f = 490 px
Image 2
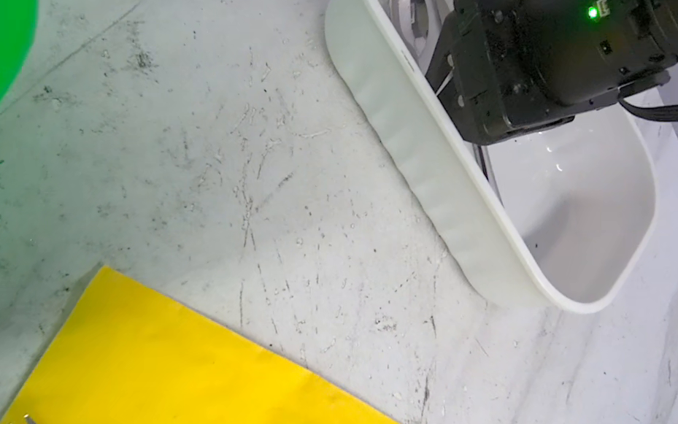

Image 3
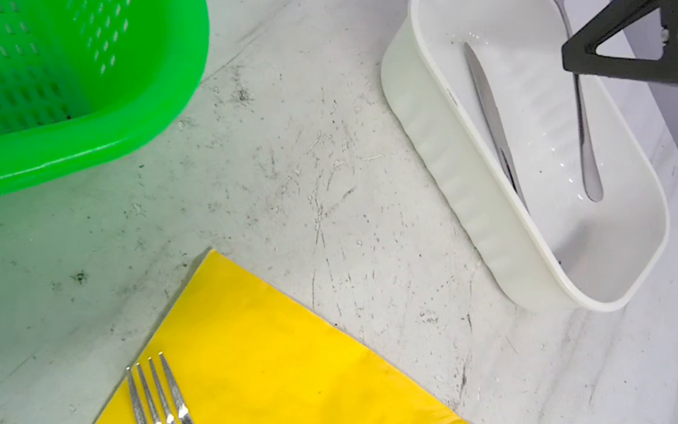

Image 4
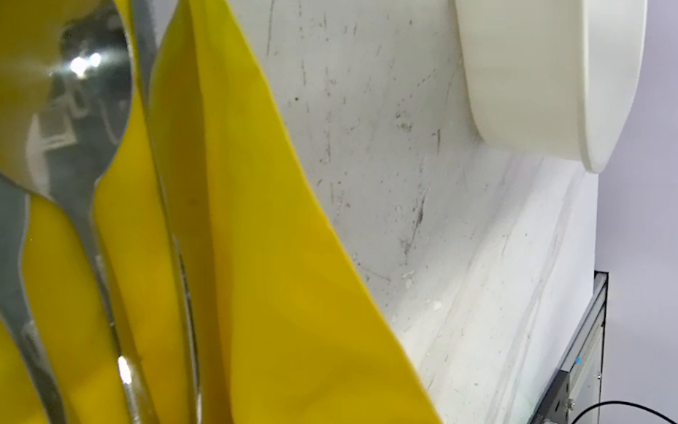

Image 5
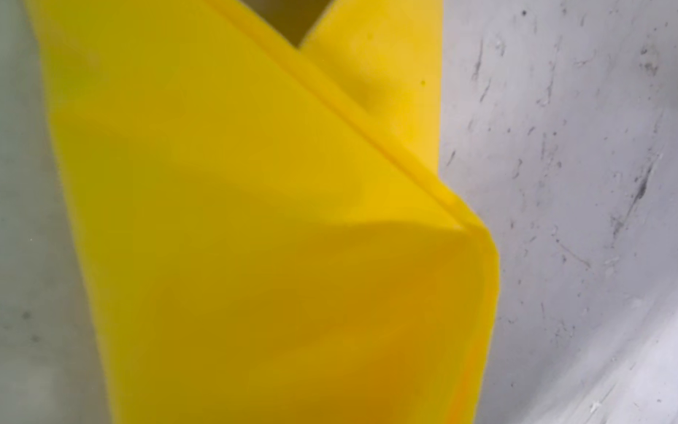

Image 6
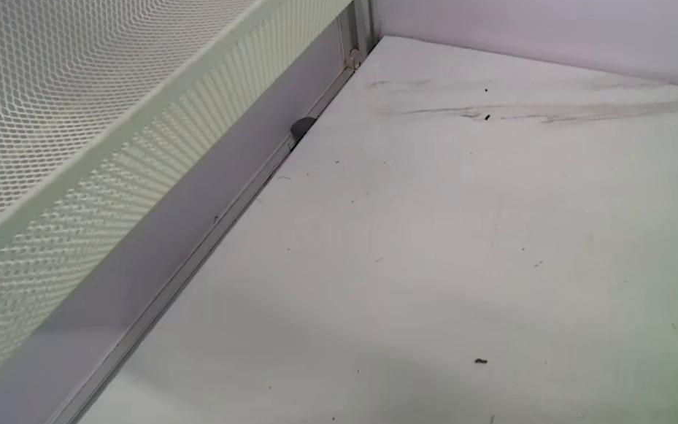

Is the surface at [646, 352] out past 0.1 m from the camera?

yes

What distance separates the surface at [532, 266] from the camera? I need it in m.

0.292

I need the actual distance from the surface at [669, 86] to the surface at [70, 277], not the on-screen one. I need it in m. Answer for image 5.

0.191

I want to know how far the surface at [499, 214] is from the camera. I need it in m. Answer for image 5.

0.136

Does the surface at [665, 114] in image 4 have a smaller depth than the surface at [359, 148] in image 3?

no

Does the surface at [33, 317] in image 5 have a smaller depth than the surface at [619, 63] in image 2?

yes

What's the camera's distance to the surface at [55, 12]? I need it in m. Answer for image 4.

0.102

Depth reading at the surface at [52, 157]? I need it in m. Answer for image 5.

0.075

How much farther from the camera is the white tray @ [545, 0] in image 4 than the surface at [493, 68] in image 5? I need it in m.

0.093

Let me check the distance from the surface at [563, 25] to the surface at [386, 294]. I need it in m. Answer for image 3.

0.250

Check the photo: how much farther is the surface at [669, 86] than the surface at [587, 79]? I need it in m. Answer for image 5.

0.028

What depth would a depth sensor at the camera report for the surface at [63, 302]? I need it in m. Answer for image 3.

0.240

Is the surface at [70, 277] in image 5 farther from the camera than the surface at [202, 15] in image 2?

no

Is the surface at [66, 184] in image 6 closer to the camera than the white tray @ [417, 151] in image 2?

yes

